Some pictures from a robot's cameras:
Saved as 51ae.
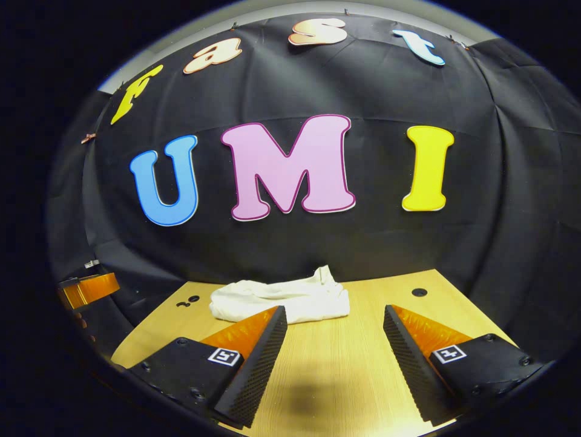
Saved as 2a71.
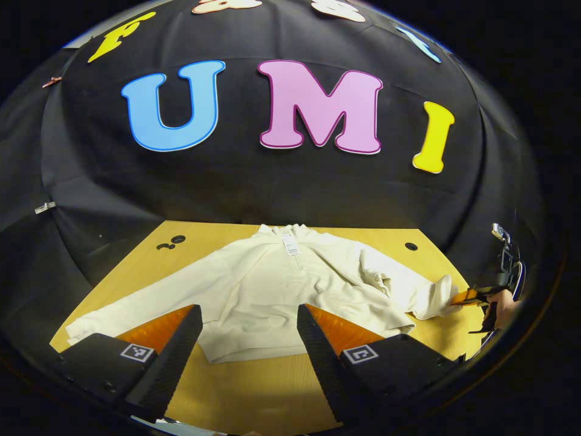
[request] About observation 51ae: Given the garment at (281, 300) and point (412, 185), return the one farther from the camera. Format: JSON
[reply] {"result": "garment at (281, 300)"}
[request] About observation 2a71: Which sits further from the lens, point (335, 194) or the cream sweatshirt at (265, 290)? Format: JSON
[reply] {"result": "point (335, 194)"}
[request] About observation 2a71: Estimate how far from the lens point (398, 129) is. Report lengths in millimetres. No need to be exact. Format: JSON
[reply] {"result_mm": 474}
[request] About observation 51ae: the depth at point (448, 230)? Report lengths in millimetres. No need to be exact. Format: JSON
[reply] {"result_mm": 527}
